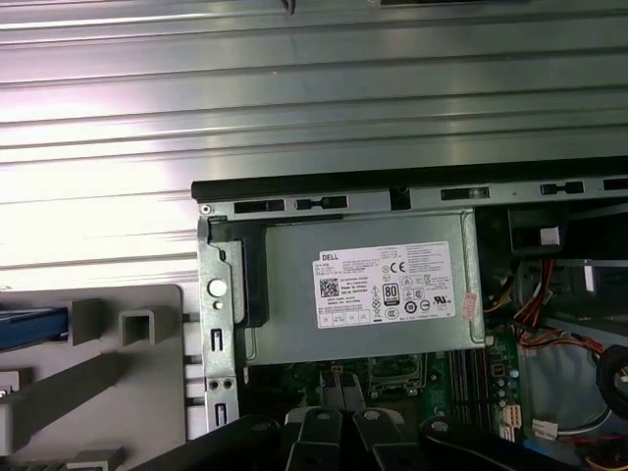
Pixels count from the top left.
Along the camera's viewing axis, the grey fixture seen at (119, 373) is 36.1 cm out.
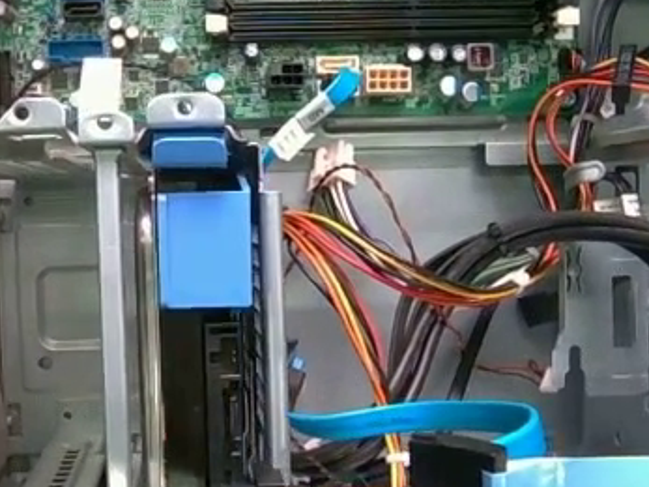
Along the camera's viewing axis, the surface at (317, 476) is 26.8 cm out.
